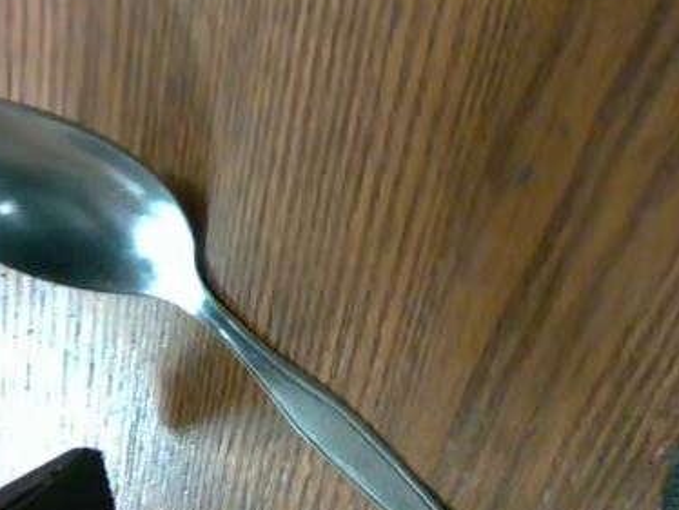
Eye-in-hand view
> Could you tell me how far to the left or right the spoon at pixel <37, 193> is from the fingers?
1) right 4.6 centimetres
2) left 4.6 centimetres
2
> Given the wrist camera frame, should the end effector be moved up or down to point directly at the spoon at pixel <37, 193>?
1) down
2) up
2
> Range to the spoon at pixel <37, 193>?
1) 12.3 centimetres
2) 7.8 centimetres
2
